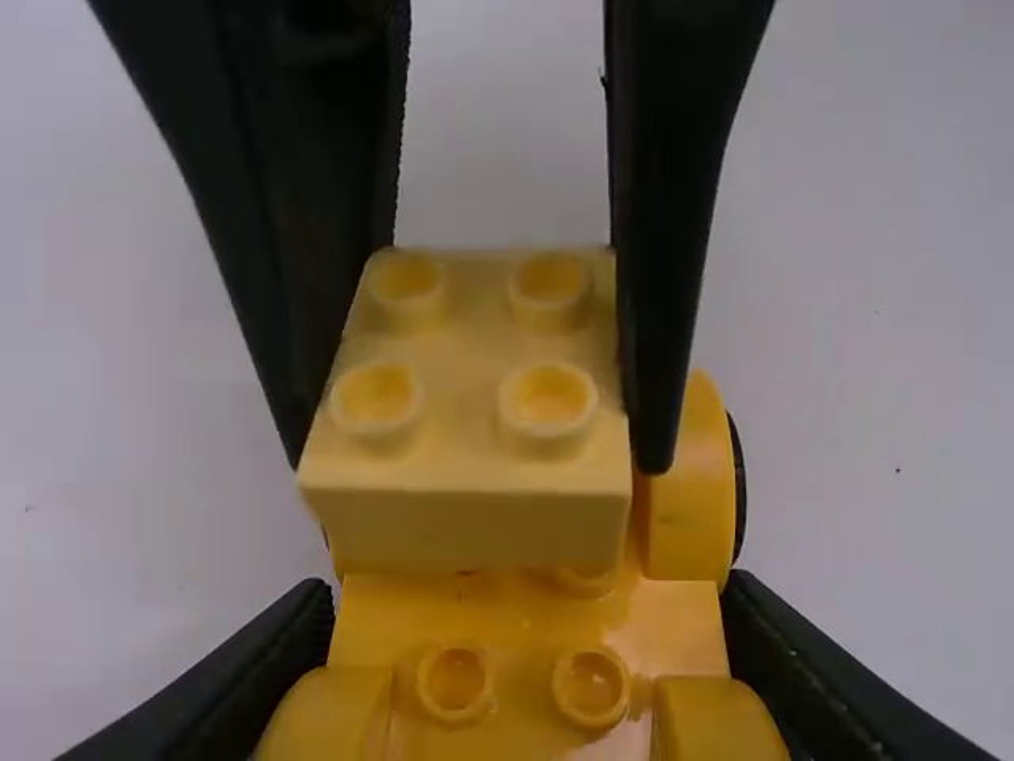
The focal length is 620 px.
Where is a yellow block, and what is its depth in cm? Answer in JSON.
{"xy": [466, 444], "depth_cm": 6.7}
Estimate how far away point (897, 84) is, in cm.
19.5
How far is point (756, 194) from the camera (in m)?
0.164
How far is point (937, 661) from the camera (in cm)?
9.7
